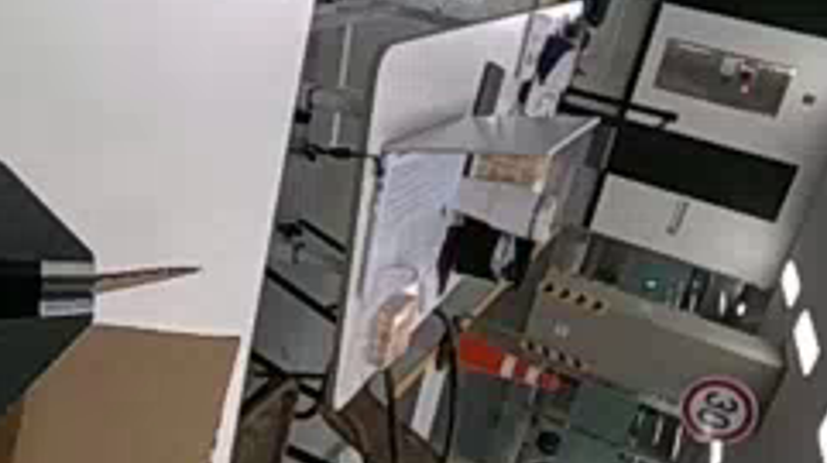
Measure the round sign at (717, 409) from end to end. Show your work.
Real size ≈ 44.5 cm
Endpoints: (681, 409), (756, 409)
Size in the image = 756 − 681 = 75 px
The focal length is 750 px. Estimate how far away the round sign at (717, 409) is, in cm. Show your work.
Distance from the camera = focal length × real size ÷ size in the image = 750 × 44.5 ÷ 75 = 445.0 cm
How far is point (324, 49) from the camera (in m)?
2.172
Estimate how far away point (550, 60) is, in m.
1.658
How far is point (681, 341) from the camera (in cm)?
794.4
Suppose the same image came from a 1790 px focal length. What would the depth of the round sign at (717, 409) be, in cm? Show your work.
Distance from the camera = focal length × real size ÷ size in the image = 1790 × 44.5 ÷ 75 = 1062.1 cm
